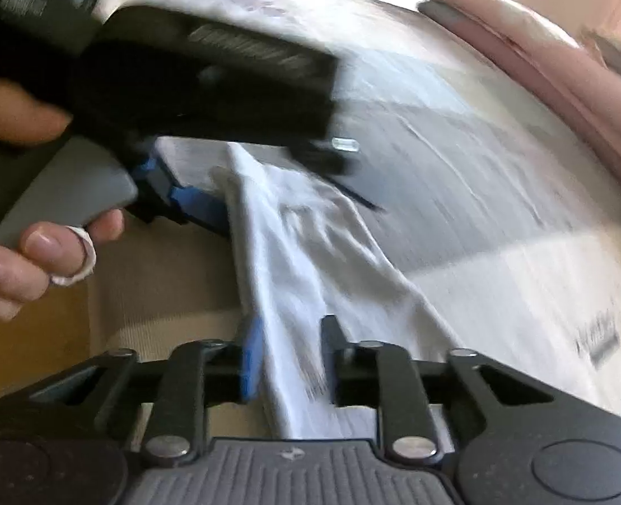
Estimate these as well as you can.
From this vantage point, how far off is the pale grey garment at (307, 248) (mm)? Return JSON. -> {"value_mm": 254}
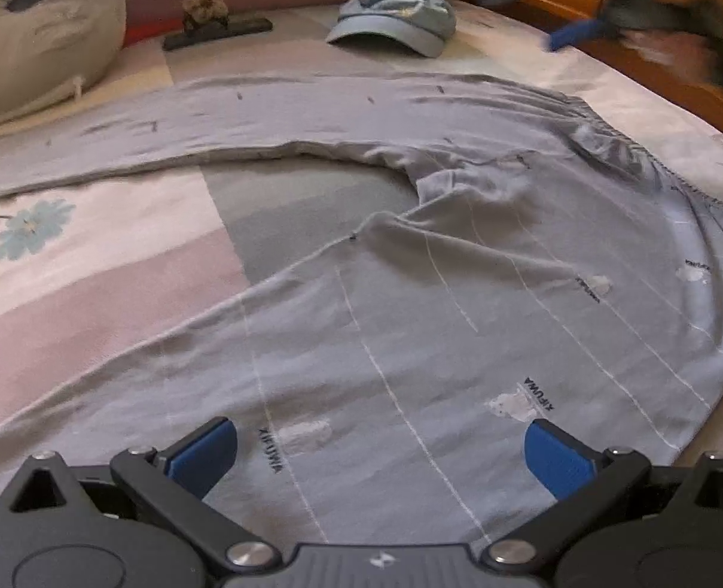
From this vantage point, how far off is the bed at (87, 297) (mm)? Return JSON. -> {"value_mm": 210}
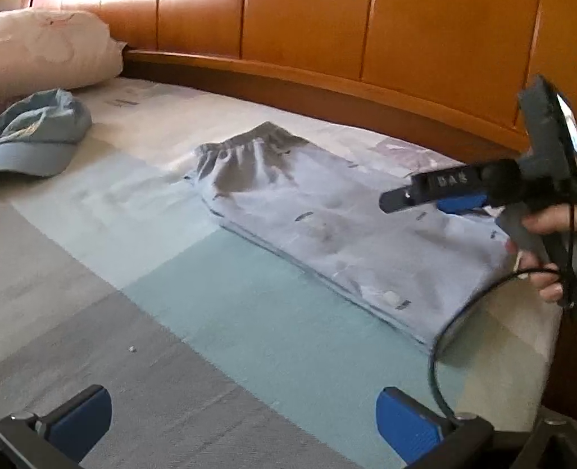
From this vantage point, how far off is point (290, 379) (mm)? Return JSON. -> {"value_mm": 236}
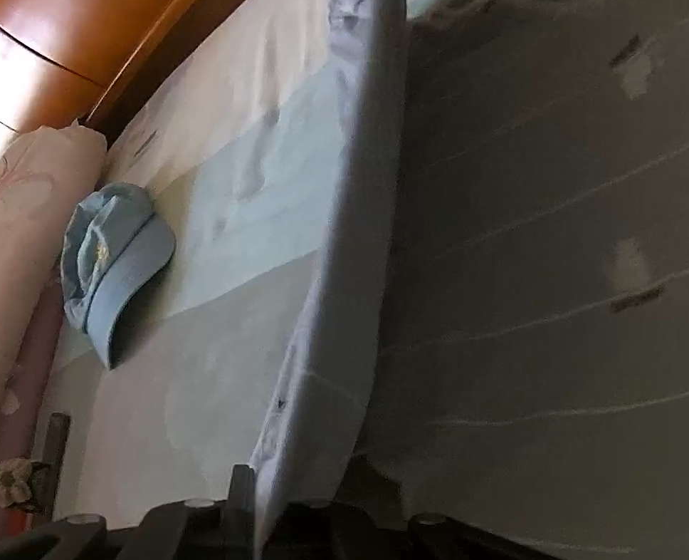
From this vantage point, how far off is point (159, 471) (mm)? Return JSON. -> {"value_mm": 340}
